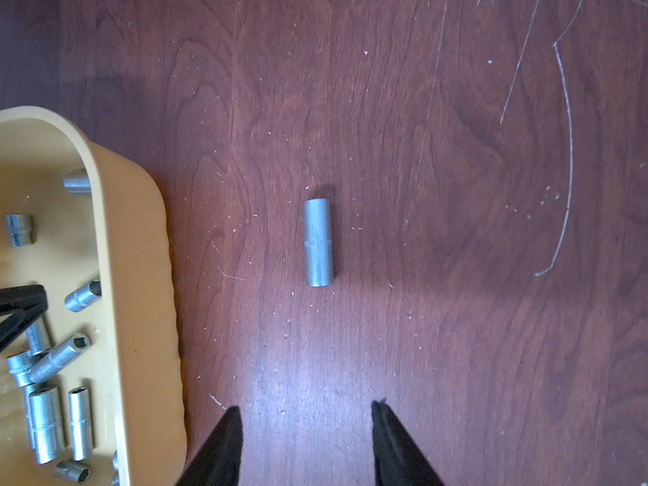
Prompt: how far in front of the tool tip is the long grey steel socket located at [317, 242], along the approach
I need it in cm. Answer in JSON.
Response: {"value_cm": 9.2}

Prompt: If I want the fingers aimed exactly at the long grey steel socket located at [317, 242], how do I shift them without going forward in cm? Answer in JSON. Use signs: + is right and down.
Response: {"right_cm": 0.0, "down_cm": -2.0}

